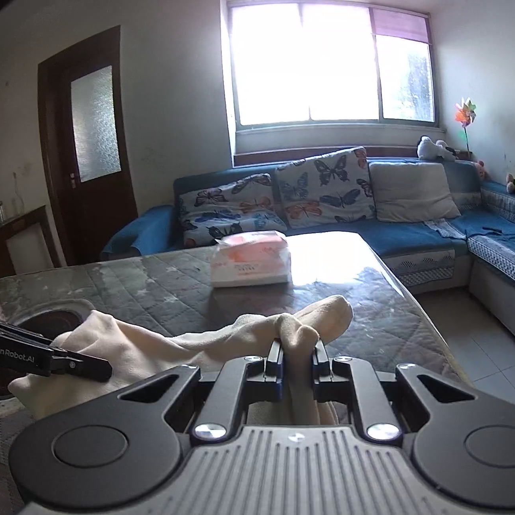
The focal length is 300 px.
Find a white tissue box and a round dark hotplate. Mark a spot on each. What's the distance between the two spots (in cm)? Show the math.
White tissue box: at (247, 258), depth ~ 43.0 cm
Round dark hotplate: at (55, 322), depth ~ 37.8 cm
Difference in the image plane ~ 36.0 cm
Depth difference = 43.0 - 37.8 = 5.2 cm
Straight-line distance = sqrt(difference in the image plane**2 + depth difference**2) = sqrt(36.0**2 + 5.2**2) = 36.4 cm
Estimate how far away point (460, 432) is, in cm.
5.0
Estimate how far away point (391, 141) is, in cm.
250.0
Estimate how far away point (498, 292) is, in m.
1.23
